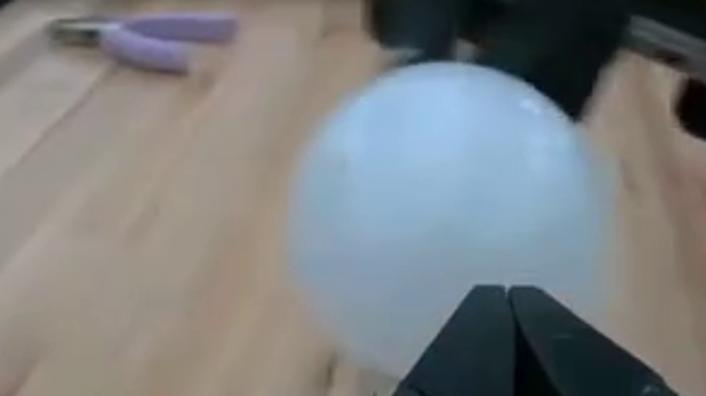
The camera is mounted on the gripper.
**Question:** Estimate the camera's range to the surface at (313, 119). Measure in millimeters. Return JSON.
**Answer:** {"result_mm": 455}

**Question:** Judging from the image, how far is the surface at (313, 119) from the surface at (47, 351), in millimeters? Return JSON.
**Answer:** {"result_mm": 196}

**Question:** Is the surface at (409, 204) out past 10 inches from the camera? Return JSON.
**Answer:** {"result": false}

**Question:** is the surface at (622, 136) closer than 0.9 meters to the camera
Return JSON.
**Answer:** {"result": true}

